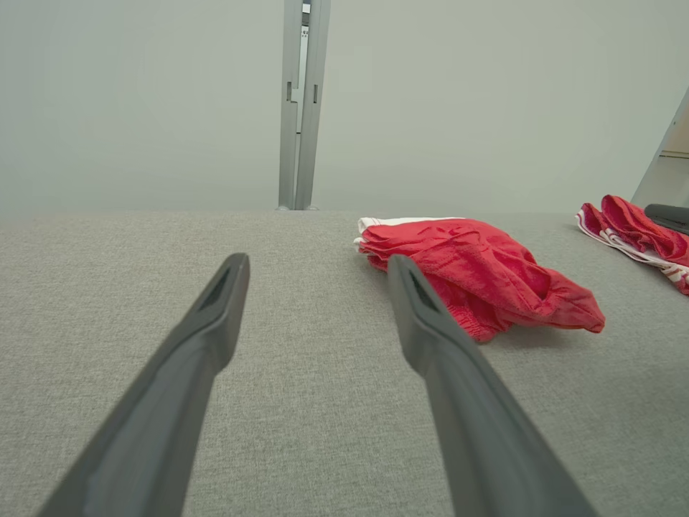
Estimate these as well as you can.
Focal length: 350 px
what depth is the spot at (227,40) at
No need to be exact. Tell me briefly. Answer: It's about 59 cm away.
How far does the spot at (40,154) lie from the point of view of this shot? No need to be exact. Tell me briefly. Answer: 60 cm.
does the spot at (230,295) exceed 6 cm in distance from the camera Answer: yes
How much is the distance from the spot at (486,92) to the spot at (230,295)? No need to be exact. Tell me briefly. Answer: About 85 cm apart.
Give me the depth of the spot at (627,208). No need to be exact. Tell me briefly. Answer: I'd estimate 51 cm.
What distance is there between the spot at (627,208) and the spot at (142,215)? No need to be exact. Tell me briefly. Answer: Straight line: 65 cm.
